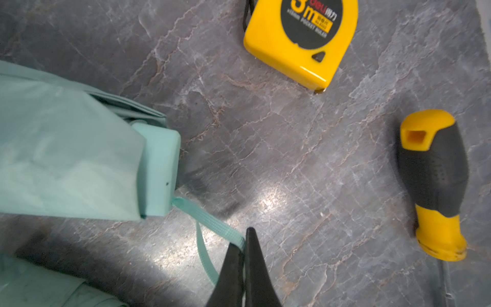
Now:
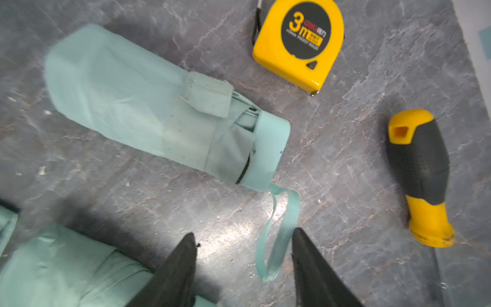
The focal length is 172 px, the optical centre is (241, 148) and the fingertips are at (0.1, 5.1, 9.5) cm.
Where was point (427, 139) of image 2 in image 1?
[449, 147]
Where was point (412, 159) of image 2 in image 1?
[428, 167]
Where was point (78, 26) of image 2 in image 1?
out of view
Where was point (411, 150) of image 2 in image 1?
[429, 157]
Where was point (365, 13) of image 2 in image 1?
out of view
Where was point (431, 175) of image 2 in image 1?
[450, 186]
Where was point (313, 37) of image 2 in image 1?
[321, 21]
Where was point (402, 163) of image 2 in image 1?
[416, 171]
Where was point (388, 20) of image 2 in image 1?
[402, 3]
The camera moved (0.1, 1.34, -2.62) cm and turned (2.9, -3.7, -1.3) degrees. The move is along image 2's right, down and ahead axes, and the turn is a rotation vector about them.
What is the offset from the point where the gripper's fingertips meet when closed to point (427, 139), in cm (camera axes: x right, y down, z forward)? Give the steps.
Same point in image 1: (449, 147)
Lens distortion: small
Corrected for the turn = (449, 147) rotated by (-2.9, 3.7, 1.3) degrees = (479, 161)
Shift in x = 479 - 427 = 52 px
Pixels from centre = 479 - 241 = 238 px
Depth = (focal length * move right - pixels from centre * move ahead) / shift = (172 * 0.1 - 238 * (-2.62)) / 52 = (17.2 - (-623.56)) / 52 = 640.76 / 52 = 12.3 cm
Right of the camera = (x - centre x) * depth / focal length = (427 - 241) * 12.3 / 172 = 13.3 cm
Down from the camera = (y - centre y) * depth / focal length = (139 - 148) * 12.3 / 172 = -0.6 cm
From the fingertips = (right, down, depth) - fingertips = (13.3, -0.6, 12.3) - (0.1, 5.1, 9.5) = (13.2, -5.7, 2.8) cm
Between the fingers? no
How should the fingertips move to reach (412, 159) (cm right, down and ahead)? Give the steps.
Same point in image 1: (428, 167)
Lens distortion: small
Corrected for the turn = (428, 167) rotated by (-2.9, 3.7, 1.3) degrees = (455, 182)
Shift in x = 455 - 412 = 43 px
Pixels from centre = 455 - 241 = 214 px
Depth = (focal length * move right - pixels from centre * move ahead) / shift = (172 * 0.1 - 214 * (-2.62)) / 43 = (17.2 - (-560.68)) / 43 = 577.88 / 43 = 13.4 cm
Right of the camera = (x - centre x) * depth / focal length = (412 - 241) * 13.4 / 172 = 13.3 cm
Down from the camera = (y - centre y) * depth / focal length = (159 - 148) * 13.4 / 172 = 0.9 cm
From the fingertips = (right, down, depth) - fingertips = (13.3, 0.9, 13.4) - (0.1, 5.1, 9.5) = (13.2, -4.2, 3.9) cm
Between the fingers? no
